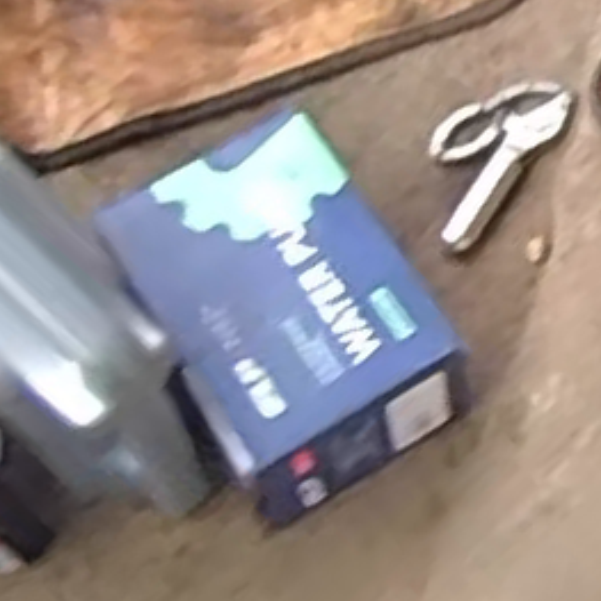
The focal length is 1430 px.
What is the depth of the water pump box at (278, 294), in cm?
95.6
